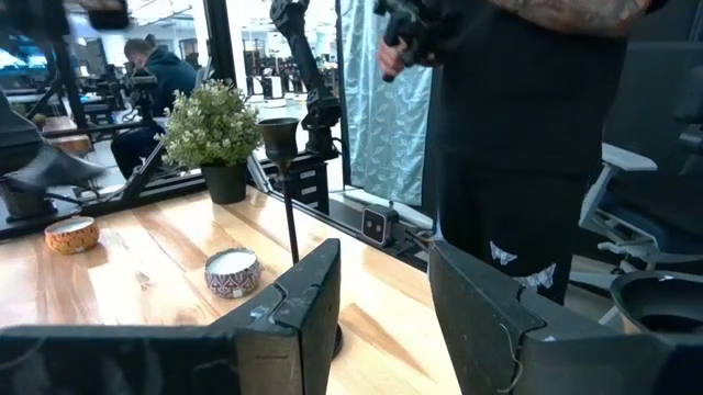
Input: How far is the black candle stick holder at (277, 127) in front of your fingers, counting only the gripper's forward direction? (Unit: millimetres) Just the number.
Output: 161
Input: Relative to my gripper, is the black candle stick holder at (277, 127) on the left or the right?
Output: left
